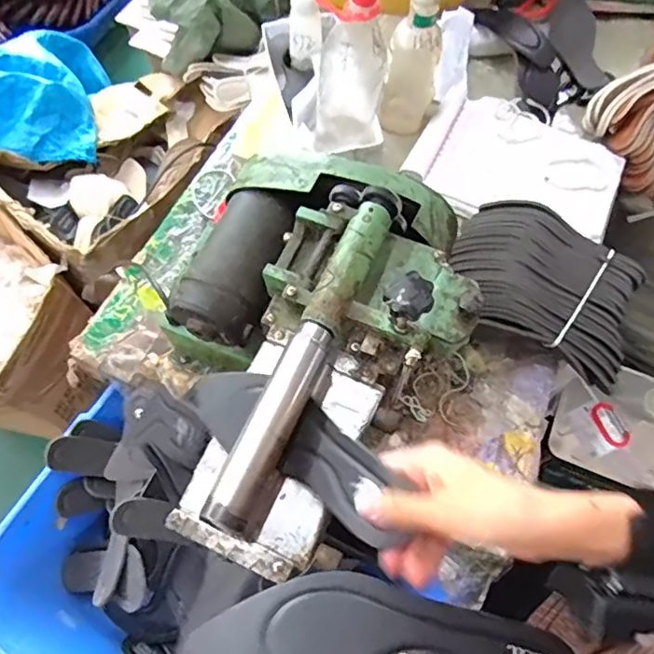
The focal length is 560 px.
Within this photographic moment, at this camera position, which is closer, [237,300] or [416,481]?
[416,481]

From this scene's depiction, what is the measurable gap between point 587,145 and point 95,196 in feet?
3.226

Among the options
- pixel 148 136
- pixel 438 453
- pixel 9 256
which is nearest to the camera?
pixel 438 453

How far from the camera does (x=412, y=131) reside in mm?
914

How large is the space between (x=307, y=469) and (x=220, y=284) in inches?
8.66

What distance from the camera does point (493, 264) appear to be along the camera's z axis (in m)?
0.728

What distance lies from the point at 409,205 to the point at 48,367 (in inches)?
34.82

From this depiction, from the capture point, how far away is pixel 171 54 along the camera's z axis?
136.2cm

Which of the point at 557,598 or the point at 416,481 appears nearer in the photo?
the point at 416,481

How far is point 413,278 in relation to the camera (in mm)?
424

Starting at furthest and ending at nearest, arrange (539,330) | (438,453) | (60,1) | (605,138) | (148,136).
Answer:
1. (60,1)
2. (148,136)
3. (605,138)
4. (539,330)
5. (438,453)

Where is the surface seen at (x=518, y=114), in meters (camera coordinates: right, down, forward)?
(0.305, -0.337, 0.913)

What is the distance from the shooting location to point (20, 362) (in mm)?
1034

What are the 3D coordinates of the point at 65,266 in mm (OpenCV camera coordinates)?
(-511, -117, 1095)

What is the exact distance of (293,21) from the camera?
853mm

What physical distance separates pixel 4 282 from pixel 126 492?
0.645 meters

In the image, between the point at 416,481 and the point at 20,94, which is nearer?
the point at 416,481

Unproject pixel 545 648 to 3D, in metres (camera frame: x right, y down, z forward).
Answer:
(0.139, 0.205, 0.343)

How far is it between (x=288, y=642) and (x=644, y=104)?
2.968ft

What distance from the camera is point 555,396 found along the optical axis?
108.7 centimetres

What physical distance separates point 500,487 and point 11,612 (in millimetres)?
693

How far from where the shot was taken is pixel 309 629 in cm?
32.5

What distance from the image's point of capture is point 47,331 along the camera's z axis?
1.075 metres
